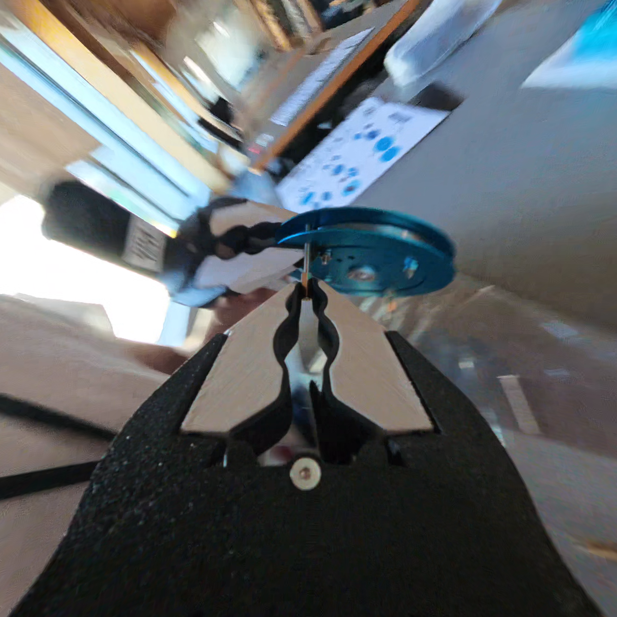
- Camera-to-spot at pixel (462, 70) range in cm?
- about 42 centimetres
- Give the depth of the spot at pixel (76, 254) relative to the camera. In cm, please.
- about 211 centimetres
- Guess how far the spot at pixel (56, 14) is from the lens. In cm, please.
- about 310 centimetres
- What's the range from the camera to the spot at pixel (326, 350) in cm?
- about 11 centimetres
